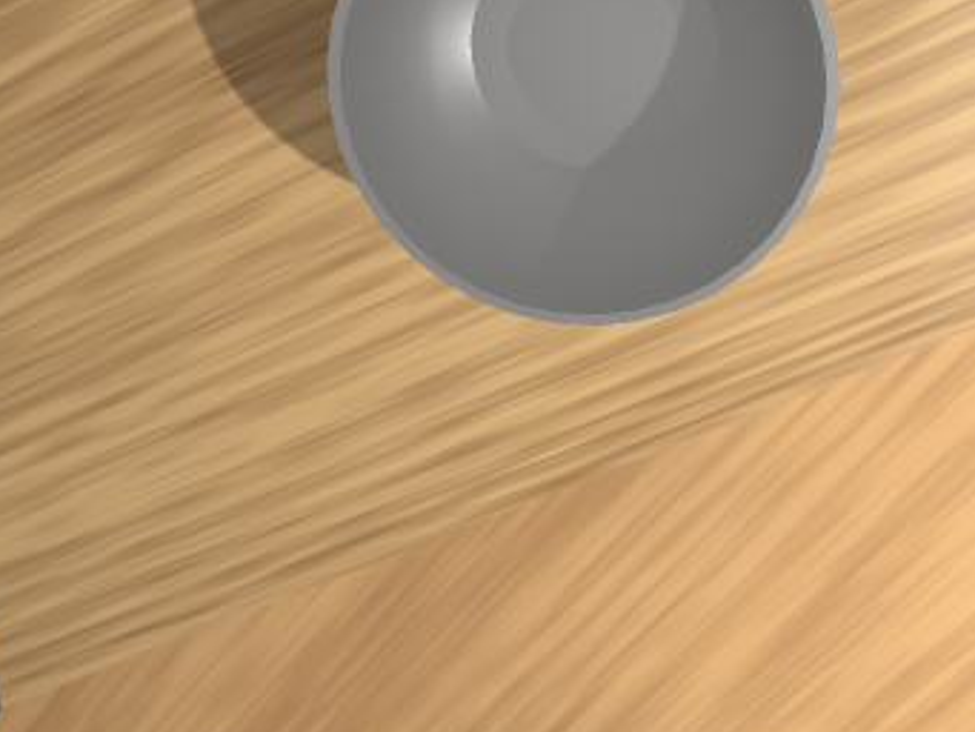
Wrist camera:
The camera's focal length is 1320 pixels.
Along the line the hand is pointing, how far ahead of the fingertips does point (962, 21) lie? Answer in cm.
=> 25.0 cm.
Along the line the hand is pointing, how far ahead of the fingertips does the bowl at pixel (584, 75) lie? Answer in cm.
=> 24.9 cm.
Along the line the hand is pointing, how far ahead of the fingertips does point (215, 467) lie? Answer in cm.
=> 25.6 cm.
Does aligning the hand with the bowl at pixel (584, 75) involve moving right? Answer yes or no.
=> No.
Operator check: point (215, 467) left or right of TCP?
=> Left.
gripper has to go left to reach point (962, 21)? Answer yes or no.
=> No.
